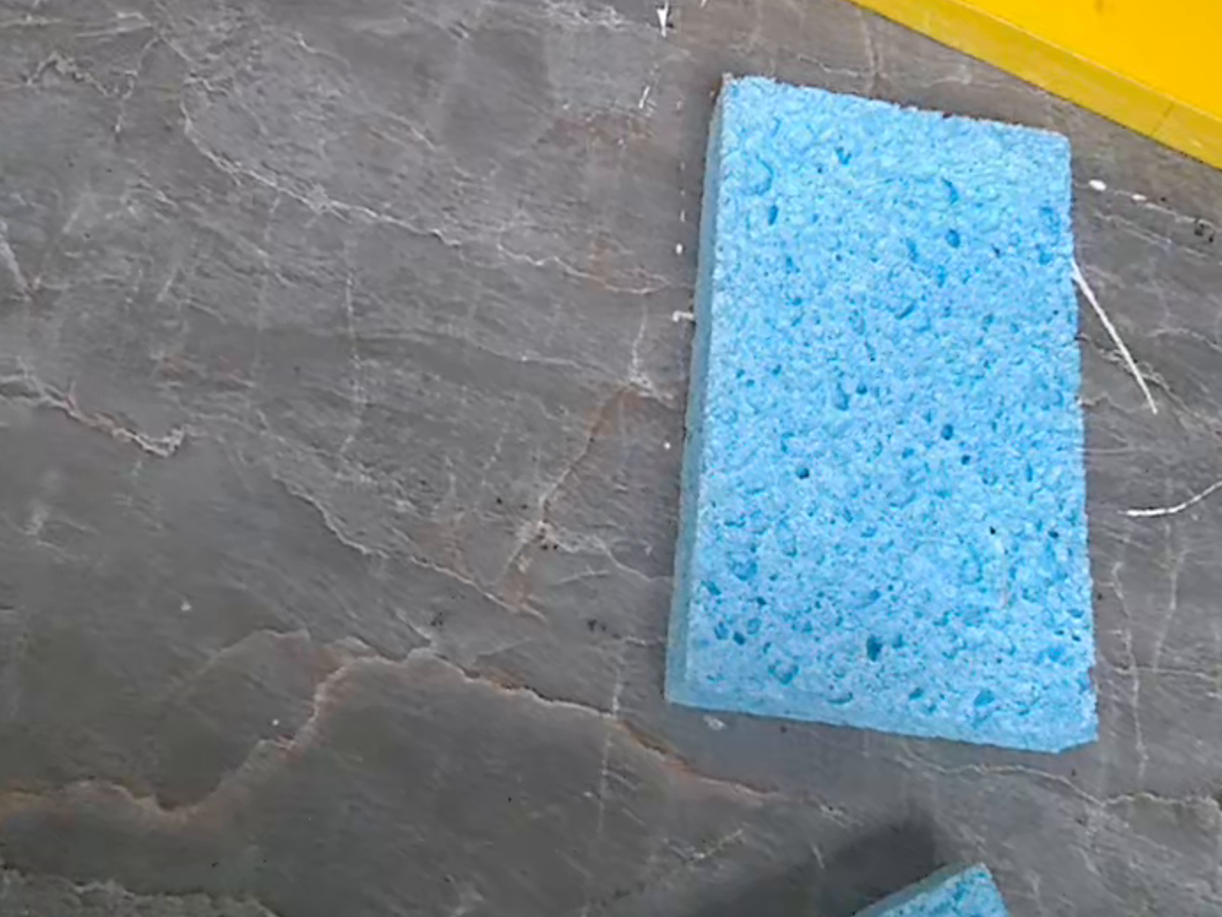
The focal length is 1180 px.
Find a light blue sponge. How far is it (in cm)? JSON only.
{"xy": [880, 546], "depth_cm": 21.8}
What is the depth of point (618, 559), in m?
0.23
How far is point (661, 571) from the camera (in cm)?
22.5
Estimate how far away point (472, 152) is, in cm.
24.7
